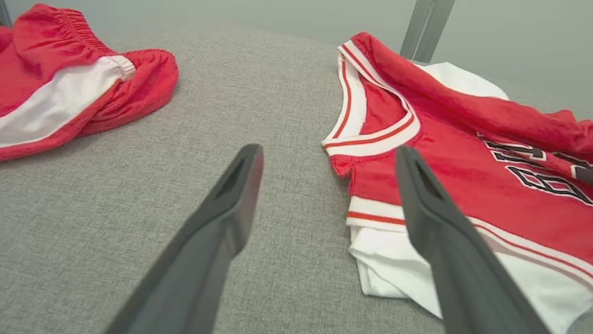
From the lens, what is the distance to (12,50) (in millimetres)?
270

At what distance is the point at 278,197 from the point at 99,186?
114mm

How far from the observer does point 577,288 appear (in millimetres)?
177

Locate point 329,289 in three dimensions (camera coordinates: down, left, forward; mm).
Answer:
(67, -19, 189)

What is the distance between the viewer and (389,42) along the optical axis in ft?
2.36

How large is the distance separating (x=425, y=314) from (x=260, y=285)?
92 millimetres

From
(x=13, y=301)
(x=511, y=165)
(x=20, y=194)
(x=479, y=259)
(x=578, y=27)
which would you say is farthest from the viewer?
(x=578, y=27)

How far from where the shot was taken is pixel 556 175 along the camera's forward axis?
26.1cm

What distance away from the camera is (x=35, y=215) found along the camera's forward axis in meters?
0.20

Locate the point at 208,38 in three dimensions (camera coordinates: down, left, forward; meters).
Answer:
(-0.157, 0.107, 0.398)

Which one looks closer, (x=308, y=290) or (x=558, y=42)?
(x=308, y=290)

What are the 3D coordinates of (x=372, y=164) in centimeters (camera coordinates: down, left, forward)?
(-0.2, -5.4, 23.5)

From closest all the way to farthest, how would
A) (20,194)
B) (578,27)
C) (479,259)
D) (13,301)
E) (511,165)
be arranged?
(479,259) < (13,301) < (20,194) < (511,165) < (578,27)

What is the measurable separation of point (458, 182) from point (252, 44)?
285mm

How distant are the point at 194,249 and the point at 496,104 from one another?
0.30 metres

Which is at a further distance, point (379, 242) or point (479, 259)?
point (379, 242)

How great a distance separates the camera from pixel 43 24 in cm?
27.2

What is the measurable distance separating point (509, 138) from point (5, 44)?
0.45 meters

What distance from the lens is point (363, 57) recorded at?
33.7cm

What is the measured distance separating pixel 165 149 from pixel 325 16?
58.2 cm

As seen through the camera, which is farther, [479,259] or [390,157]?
[390,157]

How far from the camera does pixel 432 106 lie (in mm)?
305

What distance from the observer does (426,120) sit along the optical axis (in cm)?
30.0
